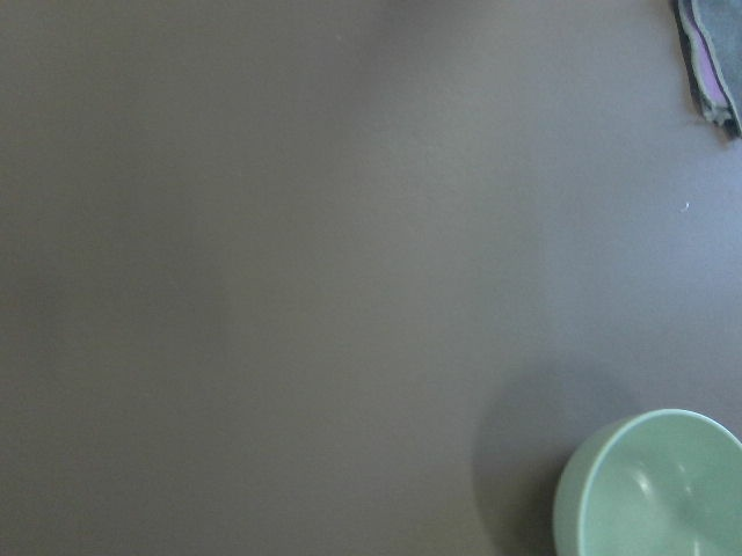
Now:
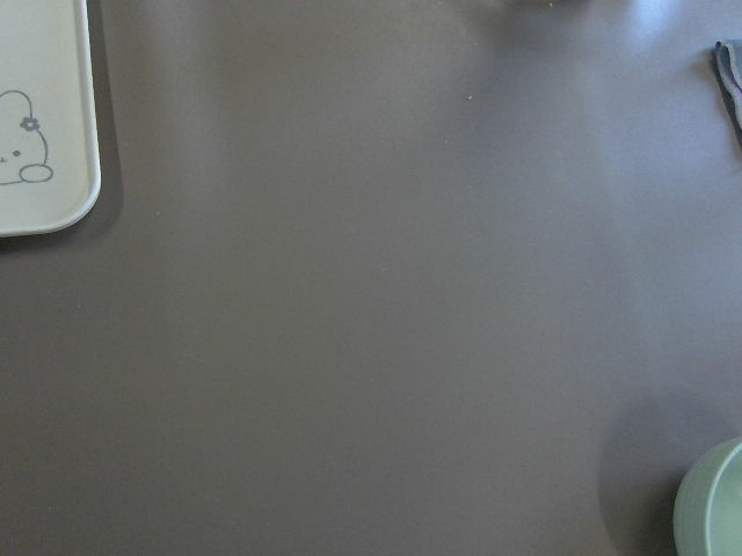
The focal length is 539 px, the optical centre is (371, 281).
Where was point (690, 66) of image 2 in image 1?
[646, 2]
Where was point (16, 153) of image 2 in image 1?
out of view
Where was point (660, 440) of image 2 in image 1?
[552, 412]
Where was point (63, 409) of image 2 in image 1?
out of view
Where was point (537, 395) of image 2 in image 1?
[408, 344]
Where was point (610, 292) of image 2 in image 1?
[515, 237]
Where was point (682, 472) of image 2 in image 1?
[575, 451]
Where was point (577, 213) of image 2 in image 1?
[489, 144]
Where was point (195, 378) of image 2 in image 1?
out of view
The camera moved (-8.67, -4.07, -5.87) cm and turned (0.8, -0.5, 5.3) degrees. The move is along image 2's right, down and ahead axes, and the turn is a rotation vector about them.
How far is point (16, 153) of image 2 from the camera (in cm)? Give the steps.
Same point in image 1: out of view, so can't triangulate
Depth ≈ 32.9 cm
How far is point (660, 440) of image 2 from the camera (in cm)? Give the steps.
Same point in image 1: (552, 412)
Lens distortion: small
With the camera's turn undone = (552, 412) rotated by (-0.8, 0.5, -5.3) degrees = (570, 403)
Parallax in x = 570 - 660 = -90 px
Pixels from centre = 570 - 371 = 199 px
Depth = (focal length × move right - pixels from centre × move ahead) / parallax = (539 × (-8.67) - 199 × (-5.87)) / (-90) = (-4673.13 - (-1168.13)) / (-90) = -3505 / (-90) = 38.9 cm
